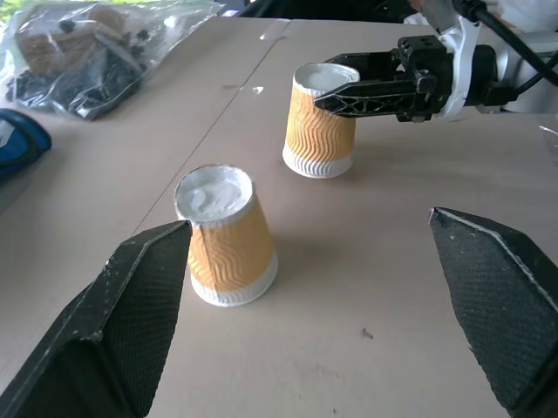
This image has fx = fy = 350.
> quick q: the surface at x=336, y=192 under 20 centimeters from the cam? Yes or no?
no
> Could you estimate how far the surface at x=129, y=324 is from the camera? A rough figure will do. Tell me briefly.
Roughly 6 centimeters.
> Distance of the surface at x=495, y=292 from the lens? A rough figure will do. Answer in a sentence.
It's roughly 7 centimeters from the lens.
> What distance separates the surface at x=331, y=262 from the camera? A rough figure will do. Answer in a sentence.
I'd estimate 27 centimeters.
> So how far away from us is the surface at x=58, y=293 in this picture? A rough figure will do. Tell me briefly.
Maybe 27 centimeters.
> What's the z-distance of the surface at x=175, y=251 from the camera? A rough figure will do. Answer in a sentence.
It's about 9 centimeters away.
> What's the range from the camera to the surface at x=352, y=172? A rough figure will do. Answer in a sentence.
I'd estimate 34 centimeters.
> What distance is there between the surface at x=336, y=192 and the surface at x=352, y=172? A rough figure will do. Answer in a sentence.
My estimate is 3 centimeters.
